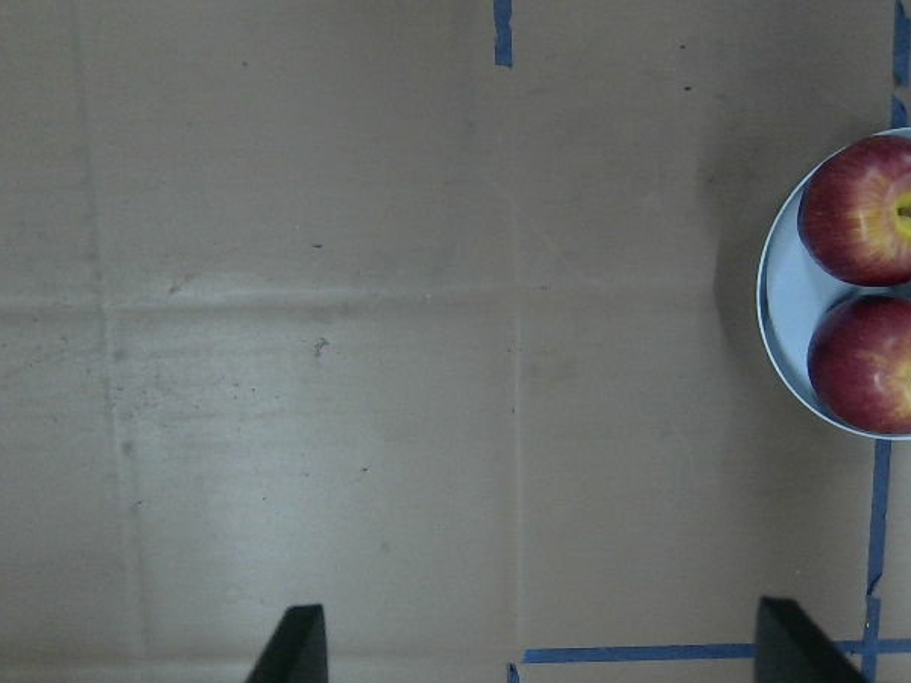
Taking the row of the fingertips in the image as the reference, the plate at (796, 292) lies above it.
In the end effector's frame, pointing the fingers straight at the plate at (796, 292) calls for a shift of 17.6 centimeters to the right and 7.1 centimeters up.
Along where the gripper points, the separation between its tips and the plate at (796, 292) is 27.8 centimeters.
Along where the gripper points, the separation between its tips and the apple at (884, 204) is 21.4 centimeters.
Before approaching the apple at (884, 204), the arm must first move 19.1 centimeters to the right and 11.7 centimeters up.
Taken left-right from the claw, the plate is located 17.6 centimeters to the right.
